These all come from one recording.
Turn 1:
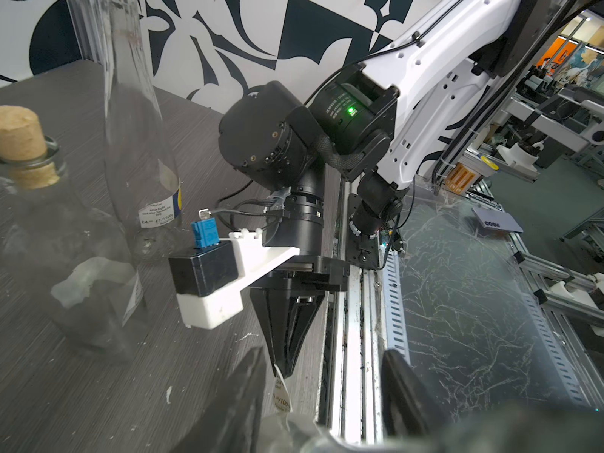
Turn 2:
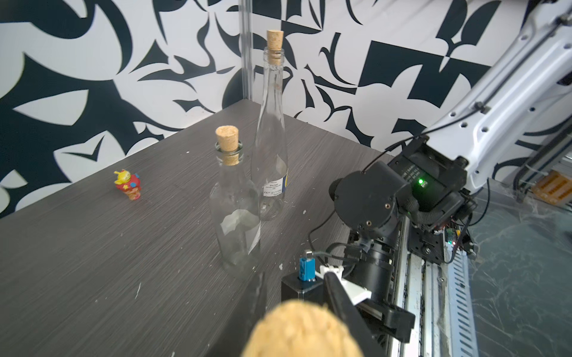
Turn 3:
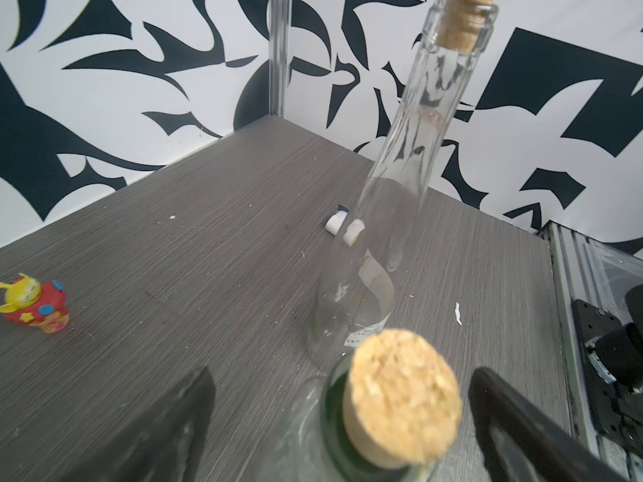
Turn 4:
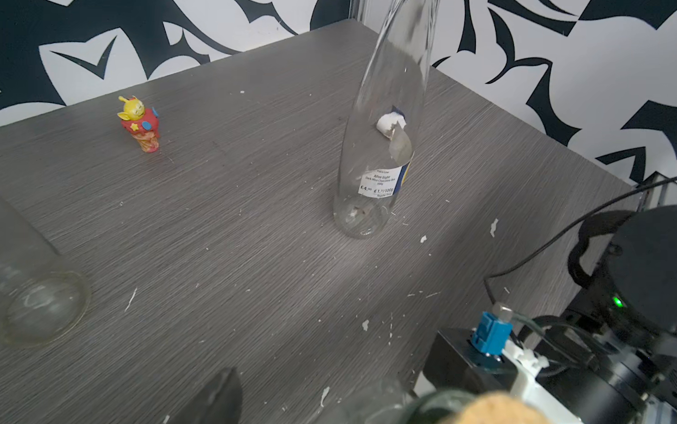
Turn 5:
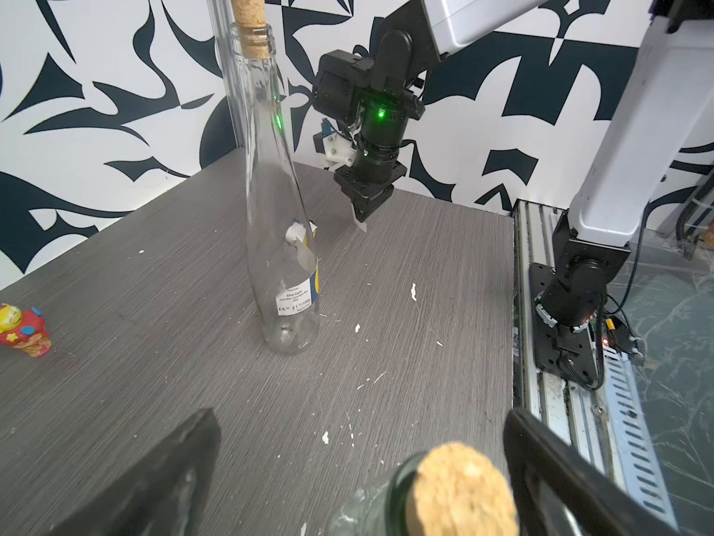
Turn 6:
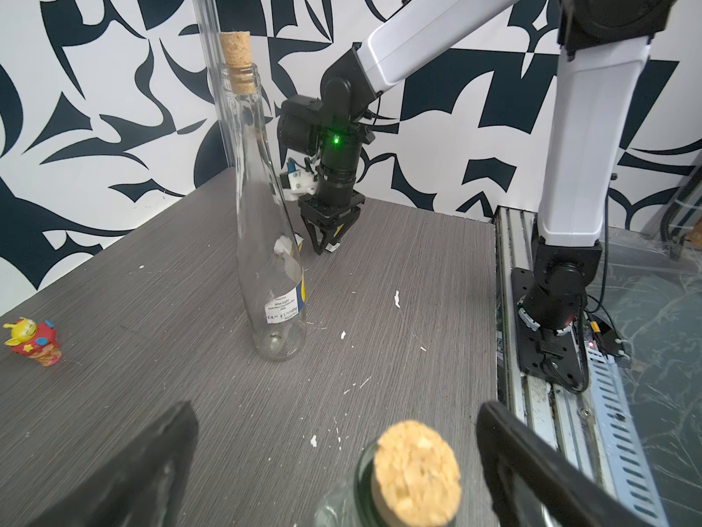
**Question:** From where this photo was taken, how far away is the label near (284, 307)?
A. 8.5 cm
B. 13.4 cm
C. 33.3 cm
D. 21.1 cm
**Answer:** C

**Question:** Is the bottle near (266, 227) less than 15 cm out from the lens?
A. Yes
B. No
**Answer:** B

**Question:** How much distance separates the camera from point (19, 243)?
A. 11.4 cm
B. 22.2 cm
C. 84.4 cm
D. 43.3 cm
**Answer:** D

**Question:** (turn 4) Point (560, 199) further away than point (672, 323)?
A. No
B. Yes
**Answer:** B

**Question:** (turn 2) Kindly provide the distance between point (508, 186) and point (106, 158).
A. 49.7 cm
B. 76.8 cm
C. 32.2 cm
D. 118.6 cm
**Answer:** D

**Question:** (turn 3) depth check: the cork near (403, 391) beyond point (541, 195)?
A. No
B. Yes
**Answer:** A

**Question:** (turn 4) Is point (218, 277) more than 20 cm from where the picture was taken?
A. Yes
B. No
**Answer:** A

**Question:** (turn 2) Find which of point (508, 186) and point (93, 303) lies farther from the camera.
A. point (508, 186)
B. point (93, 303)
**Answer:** A

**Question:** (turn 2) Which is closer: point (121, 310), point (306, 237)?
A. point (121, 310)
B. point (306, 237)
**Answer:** A

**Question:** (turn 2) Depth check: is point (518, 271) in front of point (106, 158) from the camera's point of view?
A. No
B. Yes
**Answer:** B

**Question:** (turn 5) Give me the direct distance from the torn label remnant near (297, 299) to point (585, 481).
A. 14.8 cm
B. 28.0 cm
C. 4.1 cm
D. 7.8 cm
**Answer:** B

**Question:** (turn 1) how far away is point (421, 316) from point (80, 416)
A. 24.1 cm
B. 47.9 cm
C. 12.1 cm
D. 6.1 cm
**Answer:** B

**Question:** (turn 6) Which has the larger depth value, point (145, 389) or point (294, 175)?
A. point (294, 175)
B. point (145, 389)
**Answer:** A

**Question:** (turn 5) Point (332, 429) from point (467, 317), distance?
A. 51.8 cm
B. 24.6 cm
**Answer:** B

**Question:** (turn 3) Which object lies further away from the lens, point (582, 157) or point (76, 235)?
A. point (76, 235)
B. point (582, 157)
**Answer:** B

